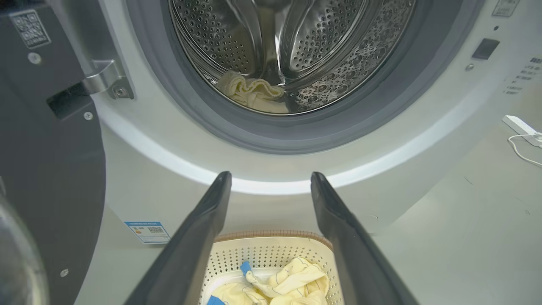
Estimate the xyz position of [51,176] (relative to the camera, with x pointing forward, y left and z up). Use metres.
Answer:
(0.156, 0.174, -0.023)

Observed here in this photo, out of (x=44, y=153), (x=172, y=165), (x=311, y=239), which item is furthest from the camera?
(x=311, y=239)

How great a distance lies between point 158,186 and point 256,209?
17.0 centimetres

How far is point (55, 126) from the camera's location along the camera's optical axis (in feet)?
0.495

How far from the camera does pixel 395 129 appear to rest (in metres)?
0.300

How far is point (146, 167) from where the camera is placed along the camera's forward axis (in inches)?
10.81

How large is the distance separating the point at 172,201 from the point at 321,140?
255mm

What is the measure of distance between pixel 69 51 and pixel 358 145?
34.2 centimetres

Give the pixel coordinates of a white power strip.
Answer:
[521,127]

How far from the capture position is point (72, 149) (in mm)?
168

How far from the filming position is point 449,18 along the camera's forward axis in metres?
0.204

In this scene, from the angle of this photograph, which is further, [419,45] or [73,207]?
[419,45]

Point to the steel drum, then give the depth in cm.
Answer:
[322, 46], 53.7 cm

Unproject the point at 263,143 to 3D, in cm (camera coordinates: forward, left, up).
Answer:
(29.2, 1.1, 0.5)

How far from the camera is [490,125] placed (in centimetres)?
28.8

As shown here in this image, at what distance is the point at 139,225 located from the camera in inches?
15.01

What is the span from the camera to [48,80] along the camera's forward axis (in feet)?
0.458

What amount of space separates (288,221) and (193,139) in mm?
272

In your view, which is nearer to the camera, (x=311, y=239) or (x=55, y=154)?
(x=55, y=154)
